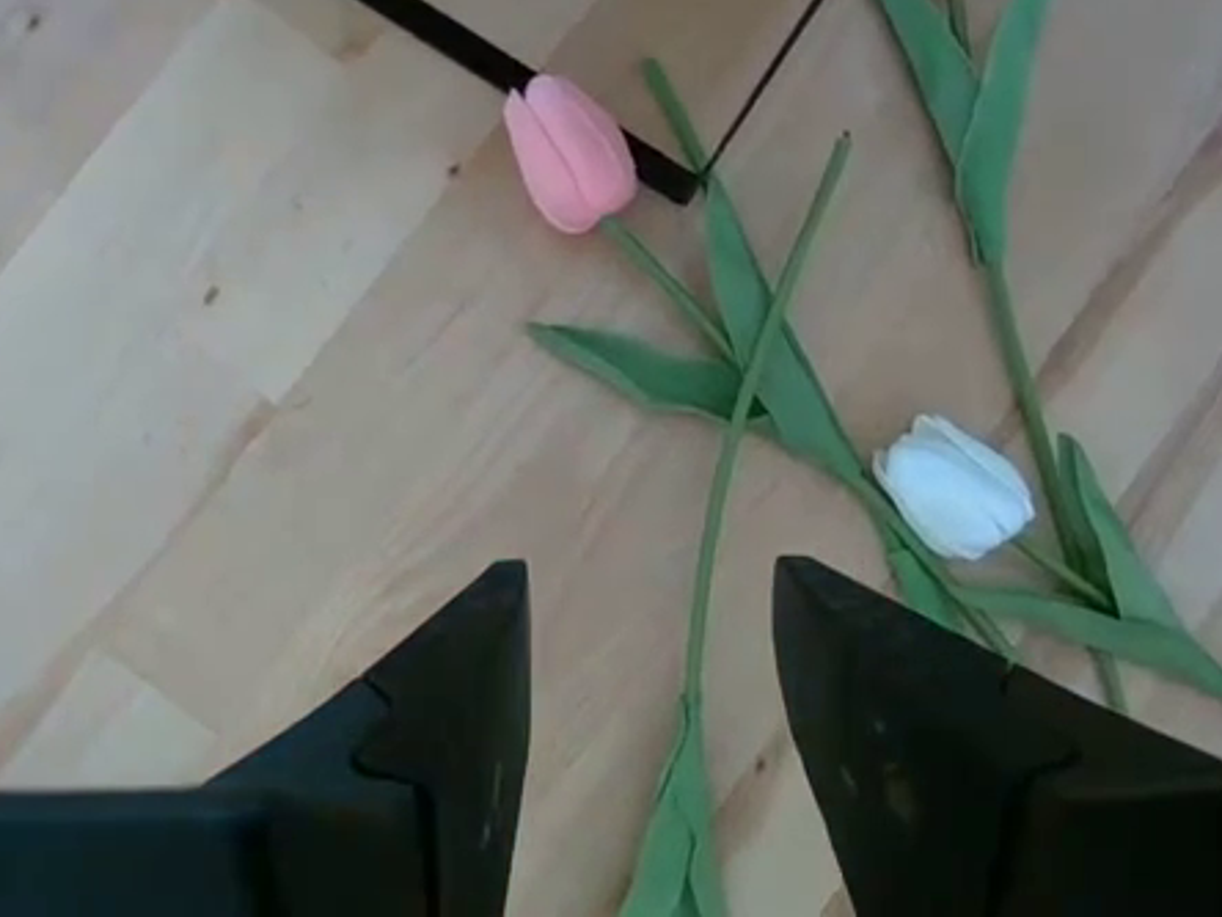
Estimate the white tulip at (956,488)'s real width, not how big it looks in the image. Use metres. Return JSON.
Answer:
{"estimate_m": 0.042}
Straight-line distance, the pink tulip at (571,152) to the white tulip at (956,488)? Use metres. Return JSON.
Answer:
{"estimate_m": 0.149}
